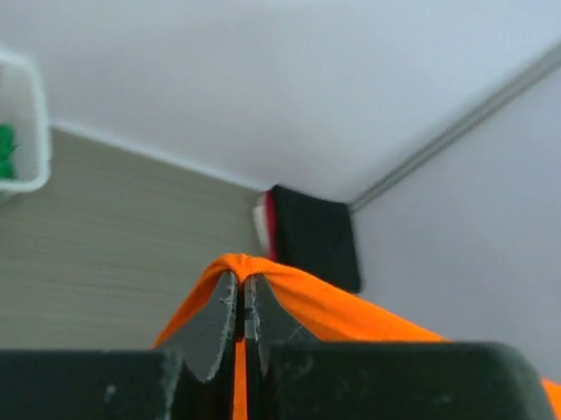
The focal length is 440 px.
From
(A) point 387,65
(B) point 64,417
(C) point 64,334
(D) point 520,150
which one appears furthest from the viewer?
(D) point 520,150

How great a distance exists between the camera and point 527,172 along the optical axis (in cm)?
90.9

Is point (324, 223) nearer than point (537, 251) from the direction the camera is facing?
No

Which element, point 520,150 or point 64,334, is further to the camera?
point 520,150

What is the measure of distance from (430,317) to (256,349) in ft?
3.28

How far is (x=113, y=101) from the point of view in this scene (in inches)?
30.77

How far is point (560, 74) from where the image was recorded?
90.2cm

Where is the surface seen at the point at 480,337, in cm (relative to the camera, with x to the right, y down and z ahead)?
(41.1, 26.3, 90.2)

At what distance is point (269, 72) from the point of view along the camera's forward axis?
2.650ft

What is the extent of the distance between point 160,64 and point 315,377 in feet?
2.58

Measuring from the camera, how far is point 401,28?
792 mm

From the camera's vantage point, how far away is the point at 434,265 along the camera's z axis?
1.02 meters

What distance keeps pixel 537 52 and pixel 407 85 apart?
26.5 centimetres

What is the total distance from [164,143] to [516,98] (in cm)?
75.2

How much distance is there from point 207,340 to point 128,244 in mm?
714

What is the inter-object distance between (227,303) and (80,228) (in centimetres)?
67.9

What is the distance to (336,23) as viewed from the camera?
75.6 centimetres

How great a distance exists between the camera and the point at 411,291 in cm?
105.0

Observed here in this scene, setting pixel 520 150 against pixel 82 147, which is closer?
pixel 82 147

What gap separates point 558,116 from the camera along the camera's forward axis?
0.89m

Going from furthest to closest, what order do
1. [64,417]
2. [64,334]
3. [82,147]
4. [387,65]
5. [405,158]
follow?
[405,158] > [387,65] > [82,147] > [64,334] > [64,417]

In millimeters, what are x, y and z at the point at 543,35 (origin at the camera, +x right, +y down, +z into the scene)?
(508, -336, 879)

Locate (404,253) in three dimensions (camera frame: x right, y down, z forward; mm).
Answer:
(305, 109, 1089)
